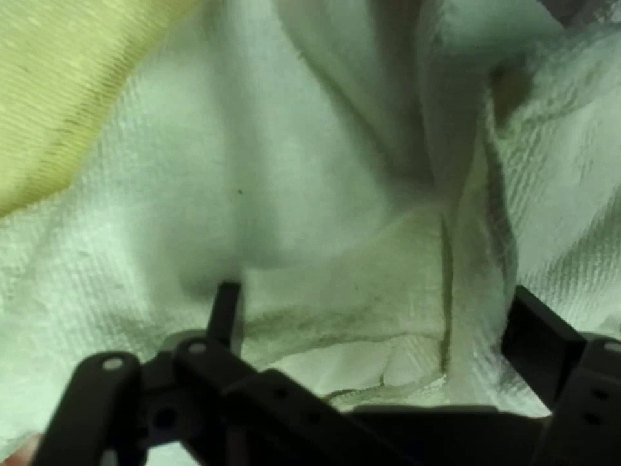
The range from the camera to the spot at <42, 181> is 14.7 cm.
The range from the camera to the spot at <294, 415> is 8.4 cm.
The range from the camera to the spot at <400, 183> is 15.7 cm.
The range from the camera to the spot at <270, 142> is 14.5 cm.
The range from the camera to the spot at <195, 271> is 14.7 cm.
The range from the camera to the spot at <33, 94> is 13.2 cm.
